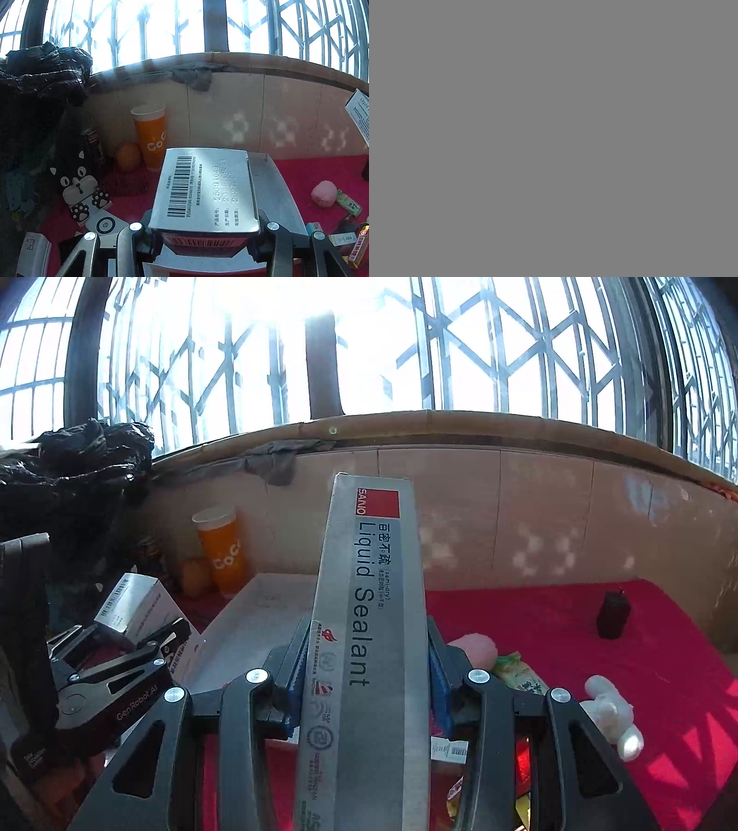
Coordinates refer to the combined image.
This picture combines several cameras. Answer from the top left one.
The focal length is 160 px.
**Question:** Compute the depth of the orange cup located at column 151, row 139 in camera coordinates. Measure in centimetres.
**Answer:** 36.8cm

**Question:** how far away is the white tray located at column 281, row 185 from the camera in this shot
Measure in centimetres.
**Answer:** 32.1cm

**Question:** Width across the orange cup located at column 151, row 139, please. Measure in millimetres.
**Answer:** 70mm

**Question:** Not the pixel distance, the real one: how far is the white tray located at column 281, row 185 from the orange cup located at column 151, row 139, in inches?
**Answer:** 12.4in

